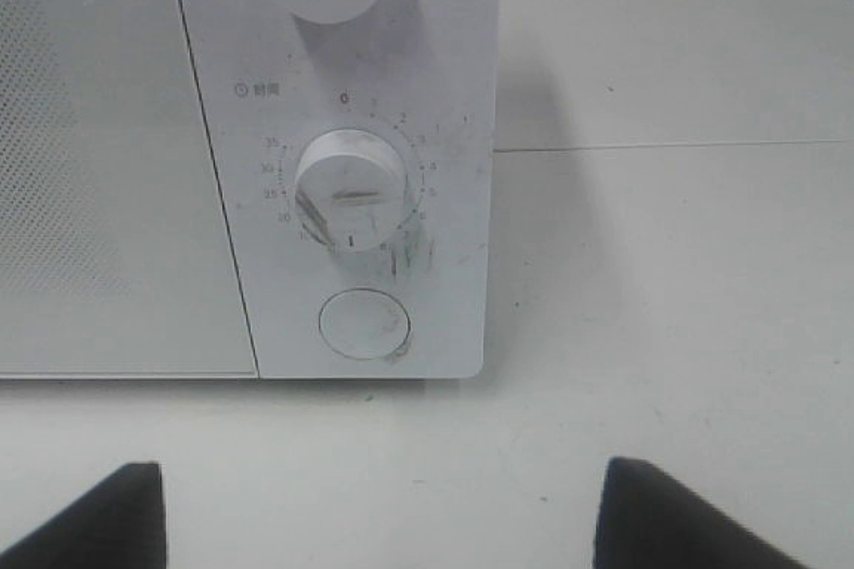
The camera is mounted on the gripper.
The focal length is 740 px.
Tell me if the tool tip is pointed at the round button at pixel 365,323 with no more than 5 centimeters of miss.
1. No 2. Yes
2
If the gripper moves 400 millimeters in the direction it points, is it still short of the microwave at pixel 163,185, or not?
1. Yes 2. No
2
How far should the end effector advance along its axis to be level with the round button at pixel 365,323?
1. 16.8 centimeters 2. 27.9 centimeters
1
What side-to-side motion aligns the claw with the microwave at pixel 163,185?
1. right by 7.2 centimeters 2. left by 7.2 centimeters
2
